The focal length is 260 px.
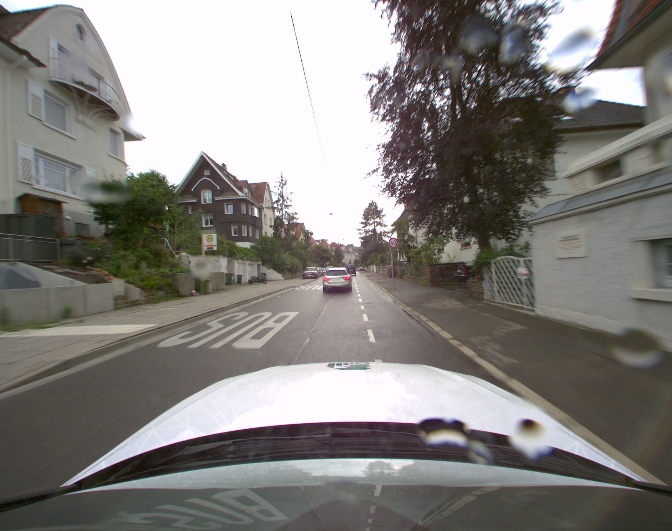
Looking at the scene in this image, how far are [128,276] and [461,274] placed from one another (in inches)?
578

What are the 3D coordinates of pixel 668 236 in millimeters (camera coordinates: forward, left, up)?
(3342, -4495, 387)

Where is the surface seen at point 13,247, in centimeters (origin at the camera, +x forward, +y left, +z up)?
(971, 1146, 64)

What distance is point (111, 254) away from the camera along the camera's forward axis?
12433mm

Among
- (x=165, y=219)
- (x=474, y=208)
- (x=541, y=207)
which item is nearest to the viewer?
(x=541, y=207)

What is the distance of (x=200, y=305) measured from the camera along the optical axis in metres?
9.81

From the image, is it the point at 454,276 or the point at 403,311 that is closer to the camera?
the point at 403,311

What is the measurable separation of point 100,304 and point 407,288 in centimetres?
1260

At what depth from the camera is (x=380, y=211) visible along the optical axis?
62458 mm

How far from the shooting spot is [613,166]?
13.7 feet

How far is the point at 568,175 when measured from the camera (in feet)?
15.9

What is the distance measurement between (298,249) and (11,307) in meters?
39.3

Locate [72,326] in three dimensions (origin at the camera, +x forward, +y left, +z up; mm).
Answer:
(6570, 6374, -1461)

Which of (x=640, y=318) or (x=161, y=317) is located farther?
(x=161, y=317)

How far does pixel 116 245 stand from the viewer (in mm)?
13233

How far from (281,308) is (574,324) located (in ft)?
26.3

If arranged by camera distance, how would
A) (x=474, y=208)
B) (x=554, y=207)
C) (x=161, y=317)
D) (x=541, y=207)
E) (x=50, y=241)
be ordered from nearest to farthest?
(x=554, y=207) → (x=541, y=207) → (x=161, y=317) → (x=474, y=208) → (x=50, y=241)

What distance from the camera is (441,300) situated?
356 inches

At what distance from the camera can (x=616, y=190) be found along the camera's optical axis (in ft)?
12.8

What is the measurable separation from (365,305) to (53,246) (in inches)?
505

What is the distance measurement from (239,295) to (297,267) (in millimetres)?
27432

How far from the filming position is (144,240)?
14.9 meters

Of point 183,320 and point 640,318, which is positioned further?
point 183,320
